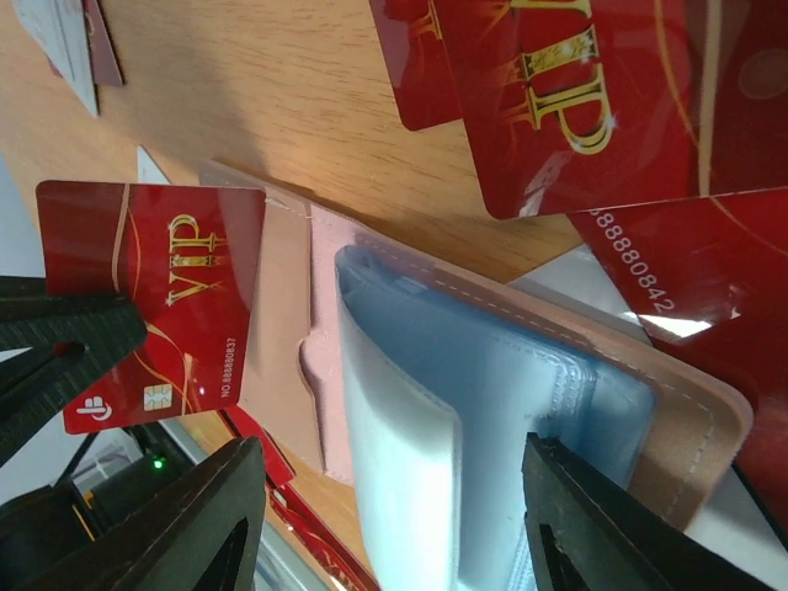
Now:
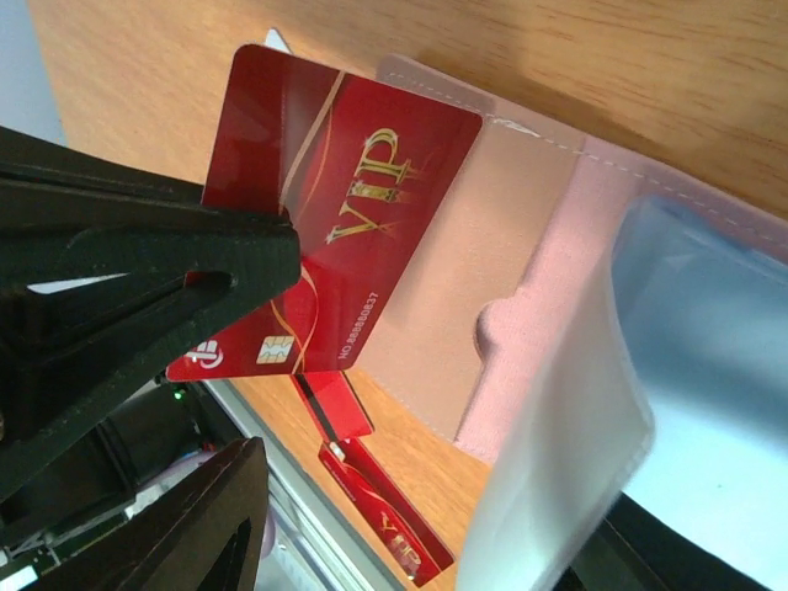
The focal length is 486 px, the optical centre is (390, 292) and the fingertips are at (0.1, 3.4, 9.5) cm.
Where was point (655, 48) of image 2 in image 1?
[339, 150]
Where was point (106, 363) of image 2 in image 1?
out of view
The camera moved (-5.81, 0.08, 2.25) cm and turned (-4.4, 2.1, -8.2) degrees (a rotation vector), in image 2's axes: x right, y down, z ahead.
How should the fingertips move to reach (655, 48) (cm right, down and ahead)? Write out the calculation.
Match in image 1: (339, 150)
Lens distortion: small
Corrected for the turn = (339, 150) rotated by (4.4, -2.1, 8.2) degrees = (344, 101)
Disparity in x = 344 - 655 = -311 px
Pixels from centre = 344 - 390 = -46 px
Depth = (focal length × move right - pixels from centre × move ahead) / disparity = (486 × (-5.81) - (-46) × 2.25) / (-311) = (-2823.66 - (-103.5)) / (-311) = -2720.16 / (-311) = 8.7 cm
Right of the camera = (x - centre x) × depth / focal length = (655 - 390) × 8.7 / 486 = 4.7 cm
Down from the camera = (y - centre y) × depth / focal length = (48 - 292) × 8.7 / 486 = -4.4 cm
From the fingertips = (right, down, depth) - fingertips = (4.7, -4.4, 8.7) - (0.1, 3.4, 9.5) = (4.6, -7.8, -0.8) cm
Would closing now pinch that exact spot? no
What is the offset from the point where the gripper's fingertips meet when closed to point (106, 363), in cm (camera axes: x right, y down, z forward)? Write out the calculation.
Match in image 1: out of view, so can't triangulate
Estimated depth ≈ 9.5 cm
Right of the camera = (x - centre x) × depth / focal length = (106 - 390) × 9.5 / 486 = -5.6 cm
Down from the camera = (y - centre y) × depth / focal length = (363 - 292) × 9.5 / 486 = 1.4 cm
From the fingertips = (right, down, depth) - fingertips = (-5.6, 1.4, 9.5) - (0.1, 3.4, 9.5) = (-5.7, -2.0, 0.0) cm
Would closing now pinch that exact spot? no
